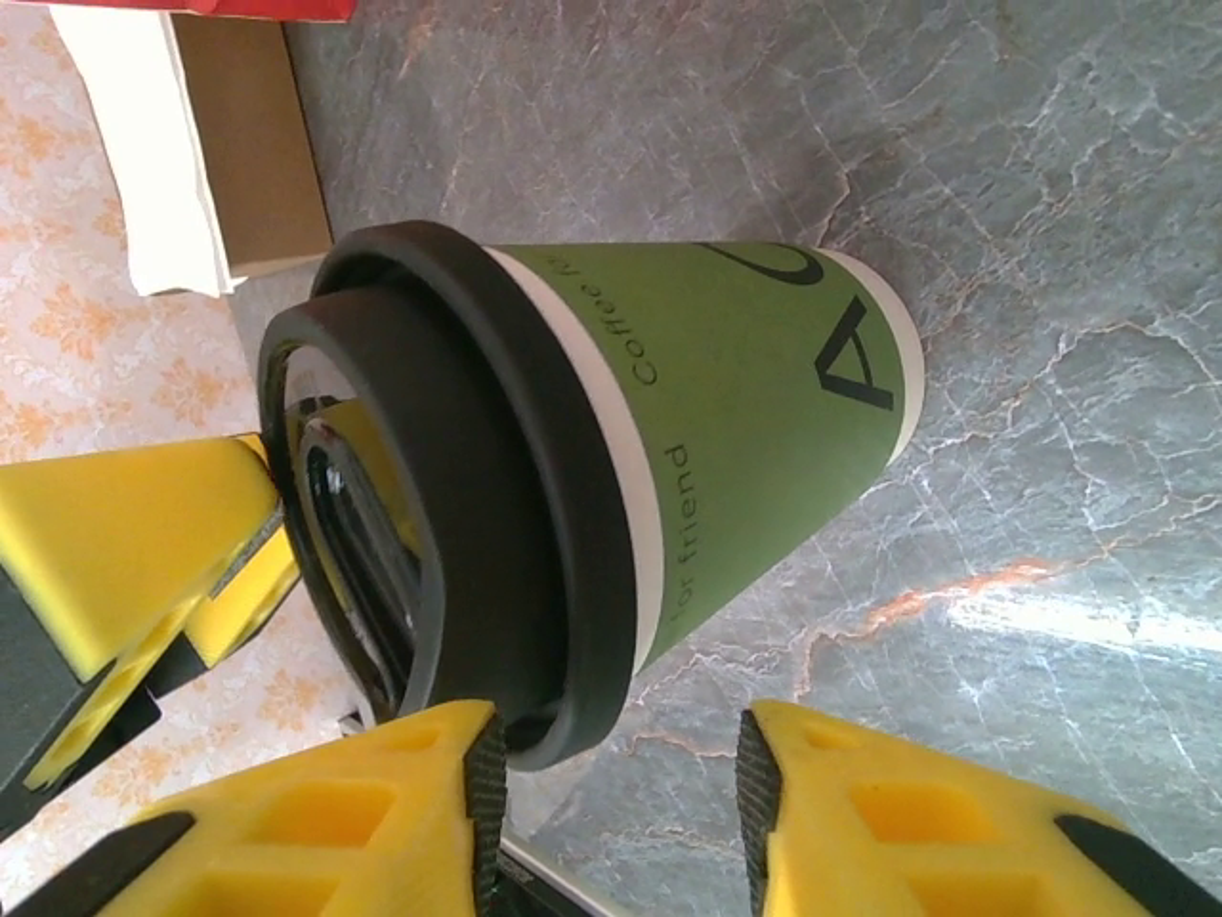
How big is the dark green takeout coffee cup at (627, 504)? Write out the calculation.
Physical size ≈ 10.4 cm
Edges: (278, 483), (830, 517)
Apparent size = sqrt((830 - 278)^2 + (517 - 483)^2) = 553 px
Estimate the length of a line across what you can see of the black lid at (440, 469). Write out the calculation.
Physical size ≈ 8.1 cm
Edges: (367, 229), (532, 766)
Apparent size = sqrt((532 - 367)^2 + (766 - 229)^2) = 562 px
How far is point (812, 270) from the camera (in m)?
0.150
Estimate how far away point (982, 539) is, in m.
0.168
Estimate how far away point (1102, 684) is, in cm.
15.6
